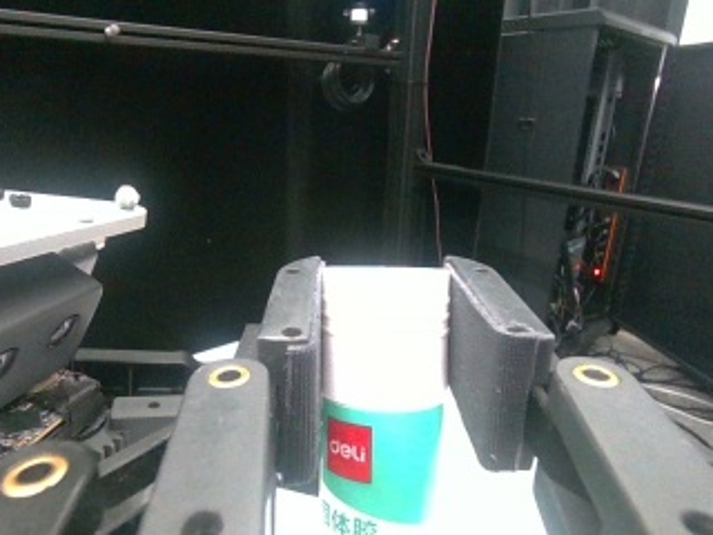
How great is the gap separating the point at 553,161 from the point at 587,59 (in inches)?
11.25

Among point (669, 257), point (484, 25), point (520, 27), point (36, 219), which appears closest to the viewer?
point (36, 219)

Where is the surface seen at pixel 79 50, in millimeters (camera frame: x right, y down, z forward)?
(-585, -458, 980)

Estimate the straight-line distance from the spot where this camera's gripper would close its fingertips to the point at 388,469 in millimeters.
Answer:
40

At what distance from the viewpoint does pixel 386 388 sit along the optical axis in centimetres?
8.4

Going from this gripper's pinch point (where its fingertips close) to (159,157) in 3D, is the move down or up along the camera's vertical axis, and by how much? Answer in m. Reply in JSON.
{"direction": "up", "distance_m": 0.278}

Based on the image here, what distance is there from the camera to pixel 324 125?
141.0cm

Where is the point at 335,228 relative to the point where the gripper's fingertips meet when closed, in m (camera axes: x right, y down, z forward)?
(-0.072, -0.132, 1.427)

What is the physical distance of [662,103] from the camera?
1.830 metres

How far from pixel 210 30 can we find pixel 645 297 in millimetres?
1796

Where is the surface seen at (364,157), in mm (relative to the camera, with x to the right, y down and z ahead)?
(22, -345, 1520)

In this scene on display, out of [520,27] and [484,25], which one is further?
[520,27]

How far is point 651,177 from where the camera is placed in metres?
1.885

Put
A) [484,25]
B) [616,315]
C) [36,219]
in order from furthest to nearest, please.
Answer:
[616,315]
[484,25]
[36,219]

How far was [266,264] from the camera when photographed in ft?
4.684

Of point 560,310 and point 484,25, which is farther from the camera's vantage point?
point 560,310

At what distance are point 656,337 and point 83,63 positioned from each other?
2.026 meters

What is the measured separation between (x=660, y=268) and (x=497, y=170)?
31.55 inches

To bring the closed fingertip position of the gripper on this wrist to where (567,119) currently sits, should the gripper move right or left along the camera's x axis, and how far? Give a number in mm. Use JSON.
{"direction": "right", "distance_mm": 603}

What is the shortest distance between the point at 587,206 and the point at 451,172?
0.395 metres

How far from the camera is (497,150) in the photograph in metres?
1.510

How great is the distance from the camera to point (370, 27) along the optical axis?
1346 mm

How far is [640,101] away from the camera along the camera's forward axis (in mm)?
1861

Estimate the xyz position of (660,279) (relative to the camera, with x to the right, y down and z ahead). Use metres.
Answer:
(1.116, 0.046, 1.839)

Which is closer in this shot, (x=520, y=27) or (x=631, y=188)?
(x=520, y=27)

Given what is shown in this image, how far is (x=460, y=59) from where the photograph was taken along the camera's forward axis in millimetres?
1351

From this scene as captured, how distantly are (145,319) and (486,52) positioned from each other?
3.769 feet
